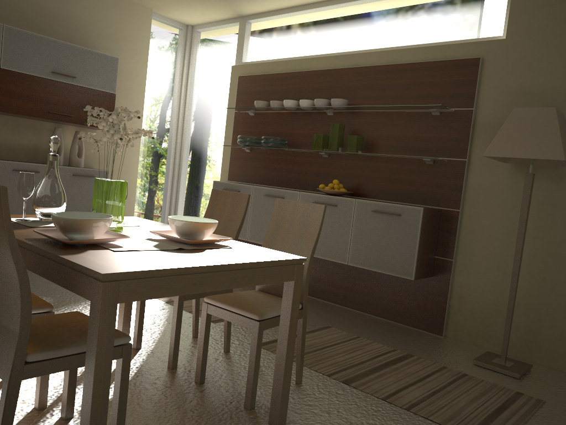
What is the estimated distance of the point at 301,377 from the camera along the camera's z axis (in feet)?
9.06

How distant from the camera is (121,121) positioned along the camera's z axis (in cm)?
228

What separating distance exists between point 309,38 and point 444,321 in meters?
3.14

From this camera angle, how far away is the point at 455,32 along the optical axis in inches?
163

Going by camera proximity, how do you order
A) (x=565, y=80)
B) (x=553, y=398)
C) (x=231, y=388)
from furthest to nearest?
(x=565, y=80) > (x=553, y=398) > (x=231, y=388)

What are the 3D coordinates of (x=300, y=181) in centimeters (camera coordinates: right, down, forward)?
(18, -32, 501)

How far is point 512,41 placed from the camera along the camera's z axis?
374 cm

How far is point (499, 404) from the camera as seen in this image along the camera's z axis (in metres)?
2.78

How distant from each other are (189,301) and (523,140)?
112 inches

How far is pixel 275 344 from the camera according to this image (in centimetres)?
337

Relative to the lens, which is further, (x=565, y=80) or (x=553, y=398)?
(x=565, y=80)

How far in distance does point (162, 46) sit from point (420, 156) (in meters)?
3.76

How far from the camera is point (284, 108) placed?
4904 mm

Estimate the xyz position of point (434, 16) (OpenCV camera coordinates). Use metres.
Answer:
(1.32, -1.71, 4.28)

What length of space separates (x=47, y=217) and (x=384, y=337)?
2.59 m

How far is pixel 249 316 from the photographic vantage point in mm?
2396

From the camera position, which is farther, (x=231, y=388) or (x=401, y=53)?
(x=401, y=53)

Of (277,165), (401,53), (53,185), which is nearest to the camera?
(53,185)

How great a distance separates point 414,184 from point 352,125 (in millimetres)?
855

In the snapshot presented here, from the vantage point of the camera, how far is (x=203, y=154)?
20.6ft

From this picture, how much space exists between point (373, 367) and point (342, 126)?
224 centimetres

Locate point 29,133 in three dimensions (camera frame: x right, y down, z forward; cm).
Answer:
(-261, -81, 504)

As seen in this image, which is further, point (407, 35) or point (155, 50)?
point (155, 50)
